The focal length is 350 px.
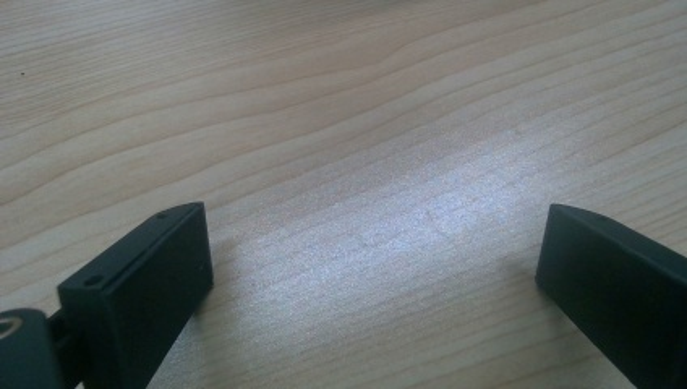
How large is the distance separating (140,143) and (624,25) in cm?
19.7

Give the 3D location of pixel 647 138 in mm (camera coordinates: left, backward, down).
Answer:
(-105, -120, -19)

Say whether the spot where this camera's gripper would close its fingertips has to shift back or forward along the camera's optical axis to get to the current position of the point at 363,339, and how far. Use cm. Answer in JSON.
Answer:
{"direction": "back", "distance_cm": 2.2}

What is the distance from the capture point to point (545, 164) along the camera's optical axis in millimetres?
116

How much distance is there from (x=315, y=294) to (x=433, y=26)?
0.118 meters

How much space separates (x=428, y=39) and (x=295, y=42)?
54 millimetres

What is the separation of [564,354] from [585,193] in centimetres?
5.0

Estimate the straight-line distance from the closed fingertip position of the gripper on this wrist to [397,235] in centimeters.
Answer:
1.2

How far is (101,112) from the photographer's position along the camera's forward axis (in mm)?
125

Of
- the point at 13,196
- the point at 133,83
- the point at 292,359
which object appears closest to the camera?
the point at 292,359

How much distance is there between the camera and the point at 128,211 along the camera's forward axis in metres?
0.108

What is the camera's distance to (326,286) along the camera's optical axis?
98 mm

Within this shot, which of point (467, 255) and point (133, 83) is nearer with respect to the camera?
point (467, 255)

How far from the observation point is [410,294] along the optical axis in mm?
97

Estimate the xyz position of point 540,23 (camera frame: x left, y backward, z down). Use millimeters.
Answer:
(-83, -147, -72)

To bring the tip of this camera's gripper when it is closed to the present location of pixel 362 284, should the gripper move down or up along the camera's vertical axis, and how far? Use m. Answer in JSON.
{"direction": "down", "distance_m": 0.018}

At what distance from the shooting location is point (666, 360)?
57 mm

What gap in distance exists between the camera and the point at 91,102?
5.02 inches

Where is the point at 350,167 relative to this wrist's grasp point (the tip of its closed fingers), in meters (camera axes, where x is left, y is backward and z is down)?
(0.007, -0.001, -0.016)

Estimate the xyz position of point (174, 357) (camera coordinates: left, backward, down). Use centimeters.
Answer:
(4.3, -8.9, 4.2)

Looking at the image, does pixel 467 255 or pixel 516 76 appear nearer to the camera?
pixel 467 255

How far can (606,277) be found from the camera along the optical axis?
6.8 cm

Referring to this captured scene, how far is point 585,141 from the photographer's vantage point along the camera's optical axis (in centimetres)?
12.0

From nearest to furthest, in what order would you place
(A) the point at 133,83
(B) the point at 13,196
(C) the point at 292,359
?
1. (C) the point at 292,359
2. (B) the point at 13,196
3. (A) the point at 133,83

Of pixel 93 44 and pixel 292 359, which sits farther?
pixel 93 44

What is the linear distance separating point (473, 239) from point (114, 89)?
13.7 cm

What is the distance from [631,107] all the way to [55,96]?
0.211 metres
